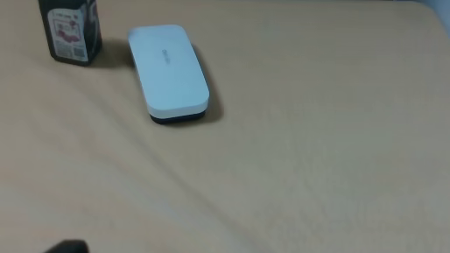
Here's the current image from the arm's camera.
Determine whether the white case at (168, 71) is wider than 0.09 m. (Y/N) N
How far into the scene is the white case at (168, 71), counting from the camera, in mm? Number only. 529
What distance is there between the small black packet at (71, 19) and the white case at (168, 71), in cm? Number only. 10.3
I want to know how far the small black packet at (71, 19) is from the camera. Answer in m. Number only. 0.519
